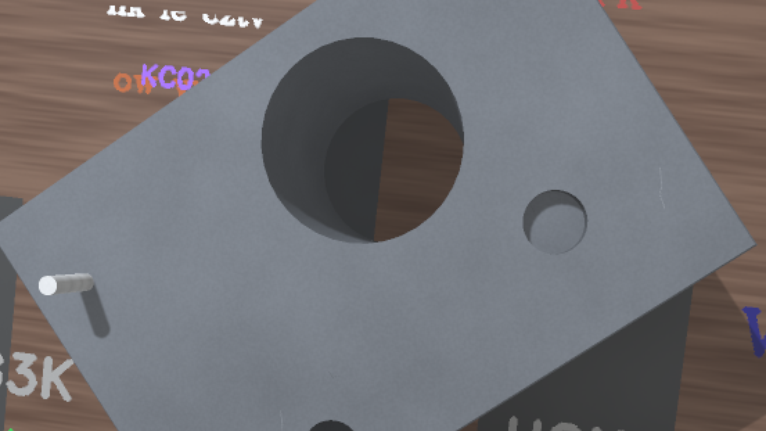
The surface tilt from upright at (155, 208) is 90°.
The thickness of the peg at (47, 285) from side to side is 0.4 cm.
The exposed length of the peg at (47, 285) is 1.4 cm.
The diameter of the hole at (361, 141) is 4.7 cm.
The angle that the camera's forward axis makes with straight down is 8°.
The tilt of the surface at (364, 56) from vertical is 0°.
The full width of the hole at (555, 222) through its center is 1.5 cm.
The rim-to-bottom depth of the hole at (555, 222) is 0.4 cm.
